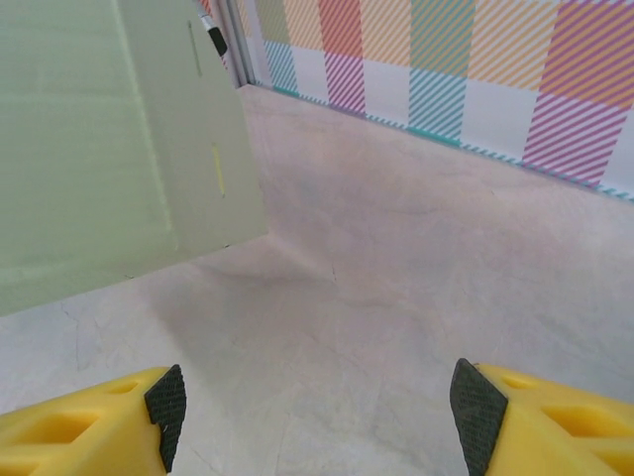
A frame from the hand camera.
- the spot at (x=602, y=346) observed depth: 286mm
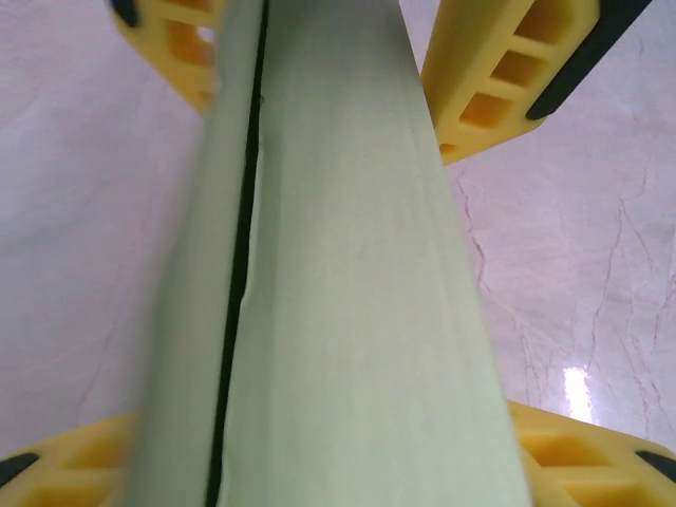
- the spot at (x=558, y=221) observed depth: 209mm
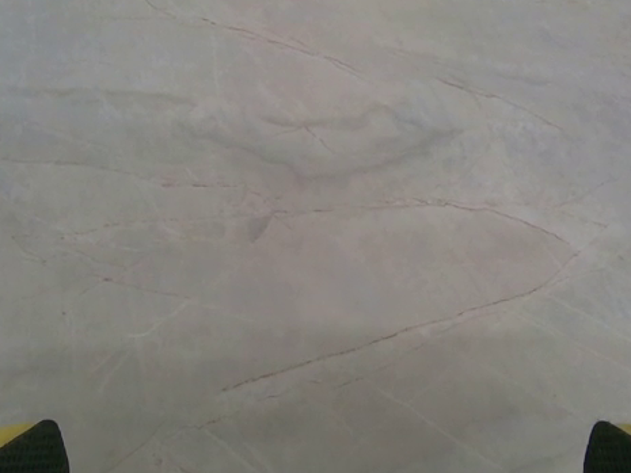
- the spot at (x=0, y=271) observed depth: 152mm
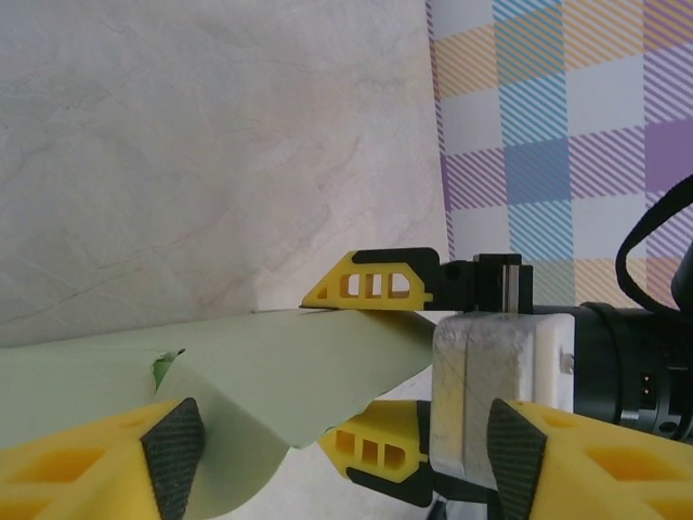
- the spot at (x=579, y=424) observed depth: 75mm
